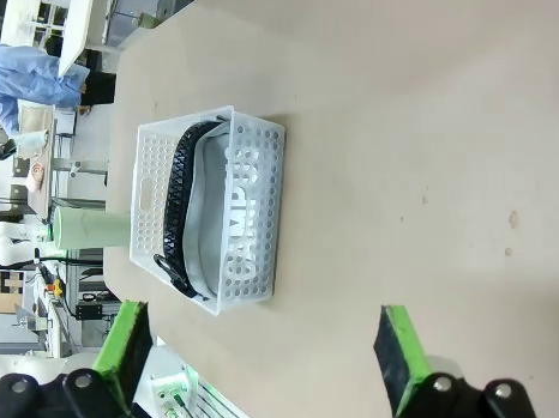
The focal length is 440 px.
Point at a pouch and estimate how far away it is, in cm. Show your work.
Pixel: (211, 214)
Edges: (184, 293), (197, 124)
Apparent span = sqrt((197 - 184)^2 + (293 - 124)^2) = 169 px
Actual span ≈ 17.8 cm
Depth = focal length * actual span / apparent span = 440 * 17.8 / 169 = 46.3 cm
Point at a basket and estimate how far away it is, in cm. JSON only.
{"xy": [268, 153], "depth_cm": 45.9}
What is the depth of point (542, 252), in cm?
22.8
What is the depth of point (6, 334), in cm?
448.7
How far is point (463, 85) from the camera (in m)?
0.287
